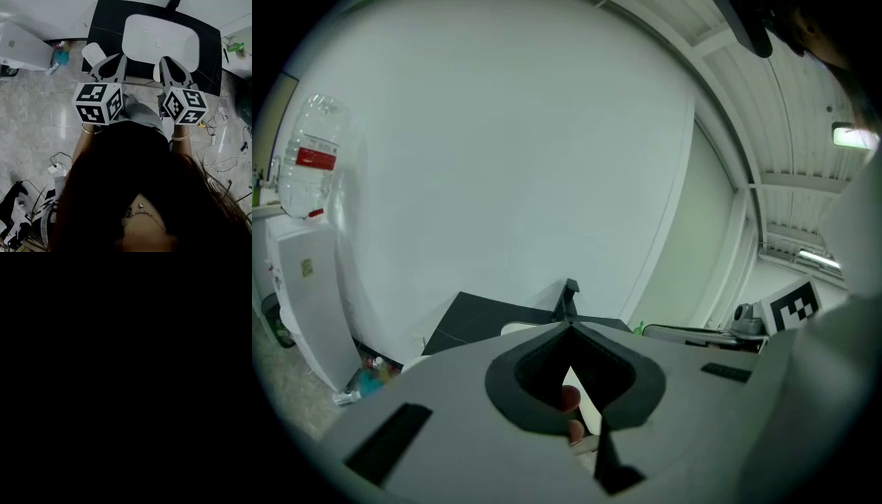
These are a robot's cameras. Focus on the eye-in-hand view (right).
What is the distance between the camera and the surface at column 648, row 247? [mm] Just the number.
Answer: 678
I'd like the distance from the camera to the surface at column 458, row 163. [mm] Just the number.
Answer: 362
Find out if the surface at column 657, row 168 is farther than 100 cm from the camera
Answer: No
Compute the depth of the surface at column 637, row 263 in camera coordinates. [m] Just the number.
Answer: 0.678
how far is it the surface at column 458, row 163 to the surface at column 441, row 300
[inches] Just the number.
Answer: 19.2
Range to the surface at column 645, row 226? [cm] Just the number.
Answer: 64.1
